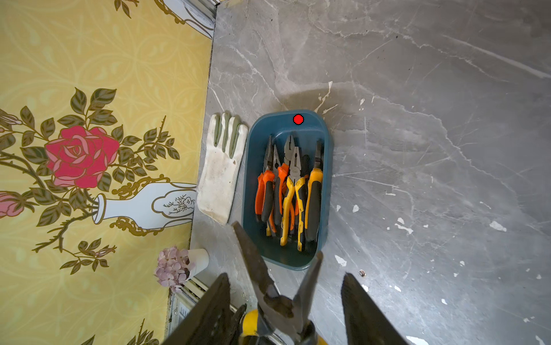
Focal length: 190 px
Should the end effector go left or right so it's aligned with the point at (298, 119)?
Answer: right
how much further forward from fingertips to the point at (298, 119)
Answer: 0.290 m
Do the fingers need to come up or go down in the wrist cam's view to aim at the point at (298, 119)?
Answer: up
